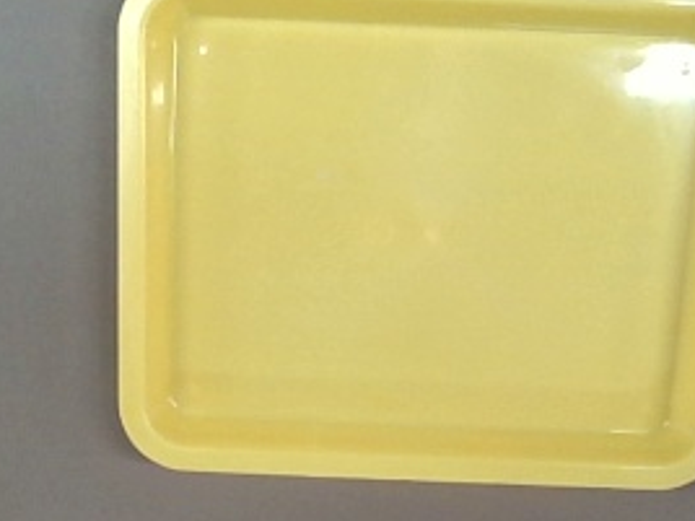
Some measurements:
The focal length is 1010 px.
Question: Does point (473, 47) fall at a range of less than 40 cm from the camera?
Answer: No.

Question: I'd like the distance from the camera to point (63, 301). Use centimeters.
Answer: 55.7 cm.

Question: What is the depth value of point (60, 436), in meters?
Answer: 0.563 m.

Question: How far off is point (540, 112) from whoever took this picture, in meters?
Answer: 0.552 m.

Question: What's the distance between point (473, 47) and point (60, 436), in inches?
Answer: 12.3 in.

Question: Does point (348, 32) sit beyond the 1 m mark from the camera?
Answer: No.

